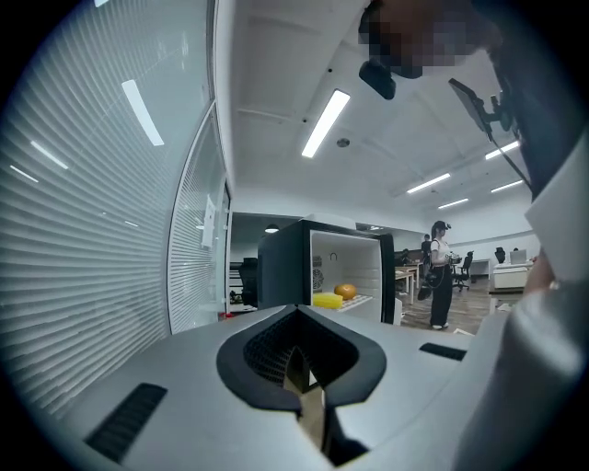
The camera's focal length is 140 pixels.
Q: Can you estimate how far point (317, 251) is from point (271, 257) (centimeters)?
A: Just about 23.0 cm.
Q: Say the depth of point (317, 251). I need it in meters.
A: Somewhere near 0.608 m.
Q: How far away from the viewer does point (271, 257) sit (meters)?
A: 0.458 m from the camera.
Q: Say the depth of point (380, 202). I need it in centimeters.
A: 393.2 cm from the camera.
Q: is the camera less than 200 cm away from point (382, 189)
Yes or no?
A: No.
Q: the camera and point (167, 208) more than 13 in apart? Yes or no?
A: Yes.
